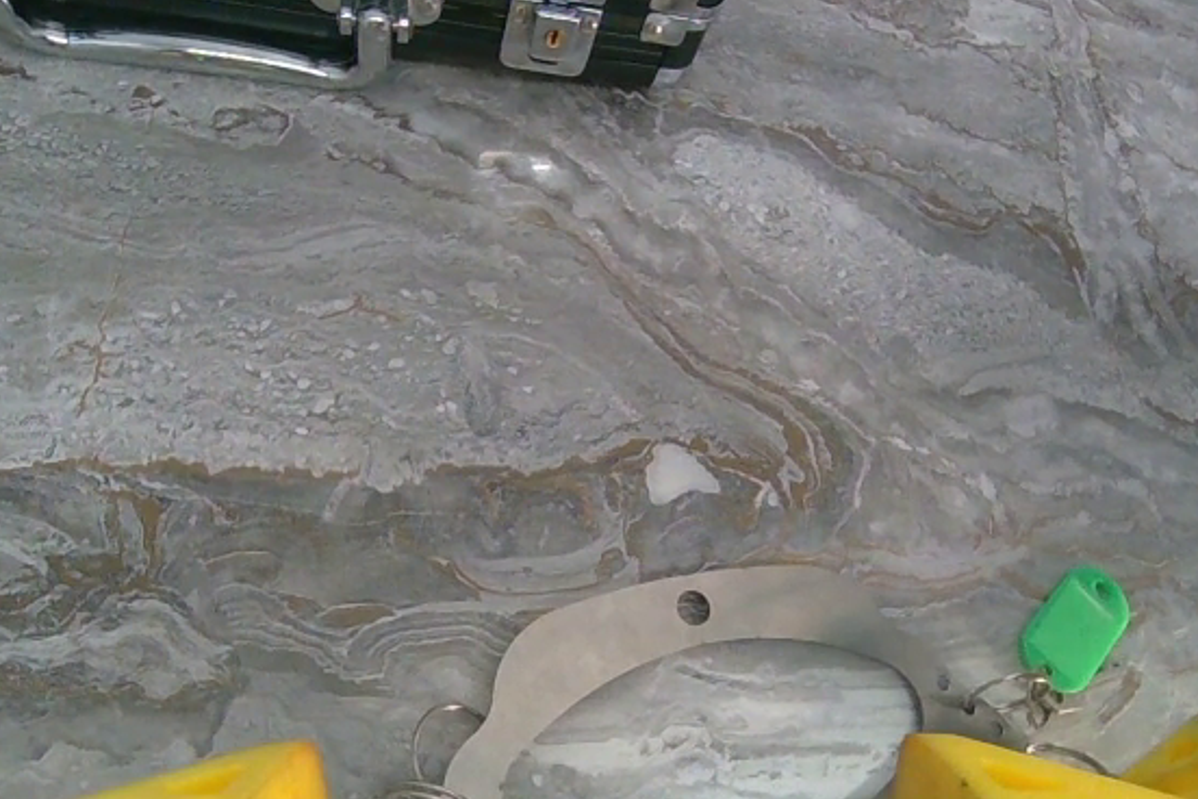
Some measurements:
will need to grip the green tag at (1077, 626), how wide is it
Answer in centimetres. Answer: 2.3cm
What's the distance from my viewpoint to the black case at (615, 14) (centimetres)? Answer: 25.0cm
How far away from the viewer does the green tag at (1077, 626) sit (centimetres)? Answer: 25.0cm
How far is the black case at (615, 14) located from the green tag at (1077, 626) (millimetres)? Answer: 227mm
